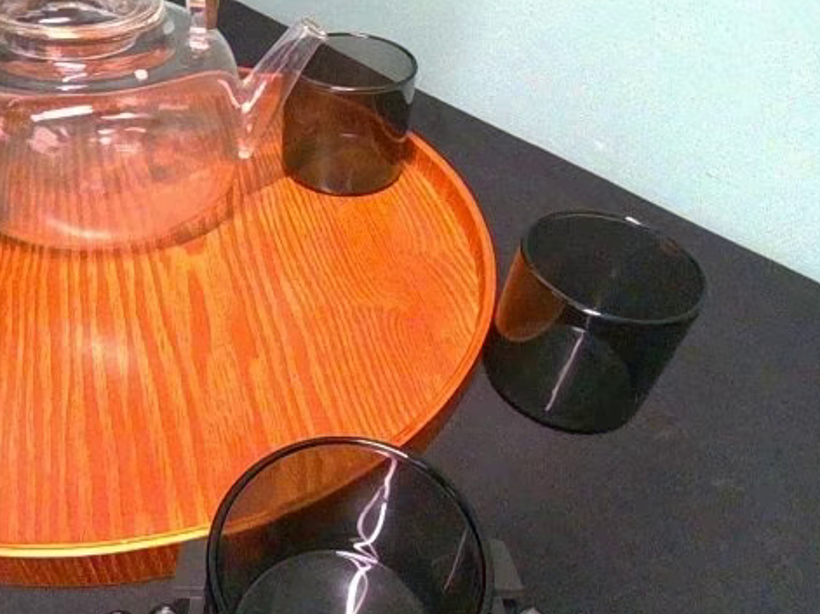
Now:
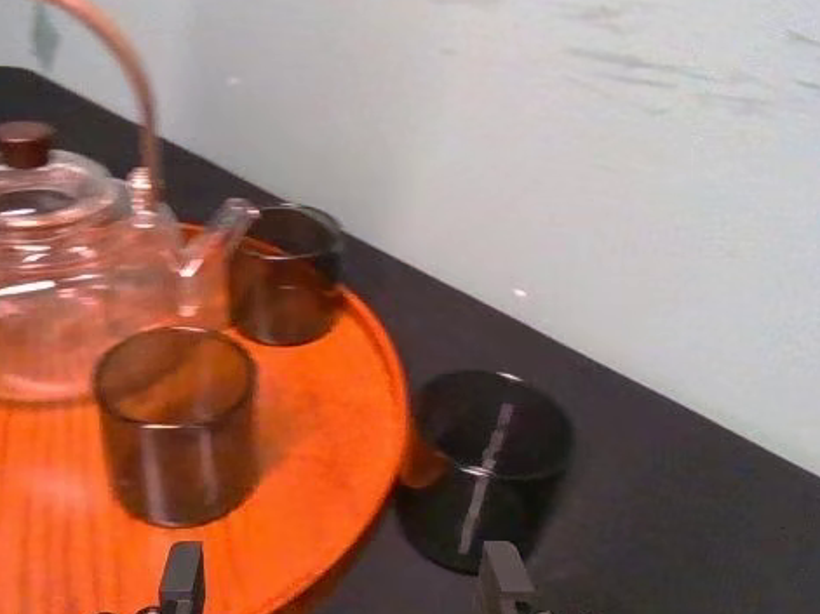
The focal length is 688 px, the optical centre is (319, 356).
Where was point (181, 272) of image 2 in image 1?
[239, 105]
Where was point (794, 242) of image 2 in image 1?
out of view
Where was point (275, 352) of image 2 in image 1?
[339, 202]
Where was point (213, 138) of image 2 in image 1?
out of view
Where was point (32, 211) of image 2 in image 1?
[69, 20]
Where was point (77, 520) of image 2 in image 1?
[139, 374]
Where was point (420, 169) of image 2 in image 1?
[494, 0]
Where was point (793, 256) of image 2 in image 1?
out of view
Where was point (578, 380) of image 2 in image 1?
[670, 236]
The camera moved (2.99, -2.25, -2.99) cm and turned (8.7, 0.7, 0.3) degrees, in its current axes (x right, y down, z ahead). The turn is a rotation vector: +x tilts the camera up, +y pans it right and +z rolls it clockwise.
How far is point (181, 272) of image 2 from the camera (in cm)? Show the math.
Same point in image 1: (239, 105)
Lens distortion: small
Without the rotation = (239, 105) rotated by (-8.7, -0.7, -0.3) degrees = (233, 218)
Disparity in y = 218 - 272 = -54 px
Pixels from centre = 218 - 356 = -138 px
Depth = (focal length · move down - pixels from centre · move ahead) / disparity = (688 · (-2.25) - (-138) · (-2.99)) / (-54) = (-1548 - 412.62) / (-54) = -1960.62 / (-54) = 36.3 cm
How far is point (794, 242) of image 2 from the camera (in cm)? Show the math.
Same point in image 1: out of view, so can't triangulate
Depth by eye ≈ 32.5 cm
